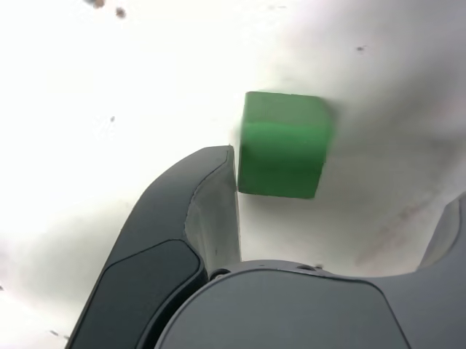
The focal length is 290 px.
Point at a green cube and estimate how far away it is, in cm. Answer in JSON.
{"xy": [285, 149], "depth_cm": 12.4}
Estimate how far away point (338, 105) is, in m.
0.156
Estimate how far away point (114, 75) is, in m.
0.158
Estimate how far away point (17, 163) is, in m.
0.201
